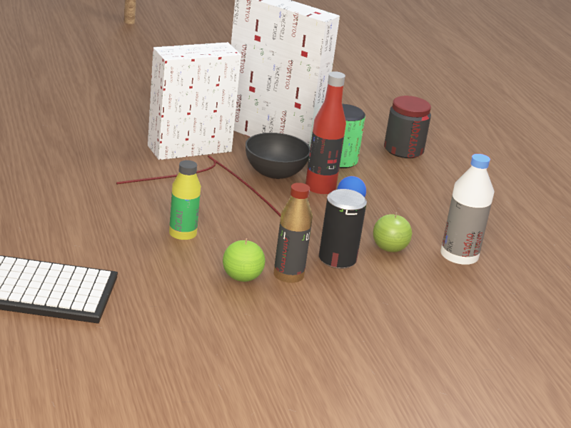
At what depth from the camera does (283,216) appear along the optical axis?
1.769 meters

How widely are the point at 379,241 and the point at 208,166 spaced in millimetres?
411

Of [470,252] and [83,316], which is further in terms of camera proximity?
[470,252]

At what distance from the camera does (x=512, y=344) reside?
1.734 meters

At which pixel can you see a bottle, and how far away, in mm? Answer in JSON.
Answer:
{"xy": [185, 202], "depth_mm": 1860}

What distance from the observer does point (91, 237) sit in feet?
6.128

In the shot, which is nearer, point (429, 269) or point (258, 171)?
point (429, 269)

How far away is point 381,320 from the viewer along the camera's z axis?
175.0 cm

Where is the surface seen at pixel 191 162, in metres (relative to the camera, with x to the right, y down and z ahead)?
(-0.157, -0.087, 1.860)

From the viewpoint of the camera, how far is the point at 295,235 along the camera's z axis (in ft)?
5.811

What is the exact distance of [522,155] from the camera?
2.348m

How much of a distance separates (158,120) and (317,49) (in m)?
0.330

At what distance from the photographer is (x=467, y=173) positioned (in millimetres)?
1877

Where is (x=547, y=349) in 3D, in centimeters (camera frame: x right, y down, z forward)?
(41.0, 21.2, 173.2)

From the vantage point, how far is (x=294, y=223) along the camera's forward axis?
1761 mm

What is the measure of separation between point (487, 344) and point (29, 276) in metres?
0.719

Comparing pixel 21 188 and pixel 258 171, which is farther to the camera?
pixel 258 171

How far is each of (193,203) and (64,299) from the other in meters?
0.301
